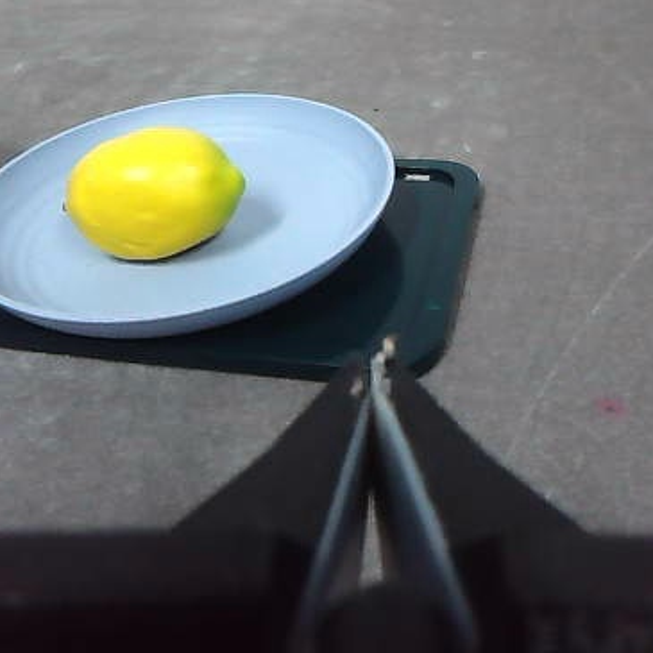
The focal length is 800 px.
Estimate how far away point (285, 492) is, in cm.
8.6
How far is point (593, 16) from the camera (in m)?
0.610
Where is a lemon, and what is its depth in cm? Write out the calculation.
Location: (152, 192)
Edge pixels: (80, 228), (224, 156)
Span in the image = √((224 − 80)² + (228 − 156)²) = 161 px
Physical span ≈ 6.9 cm
Distance from the camera = focal length × physical span / span in the image = 800 × 6.9 / 161 = 34.3 cm
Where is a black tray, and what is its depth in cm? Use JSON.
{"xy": [399, 287], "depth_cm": 34.4}
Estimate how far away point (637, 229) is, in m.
0.372
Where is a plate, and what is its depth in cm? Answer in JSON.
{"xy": [315, 165], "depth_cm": 41.4}
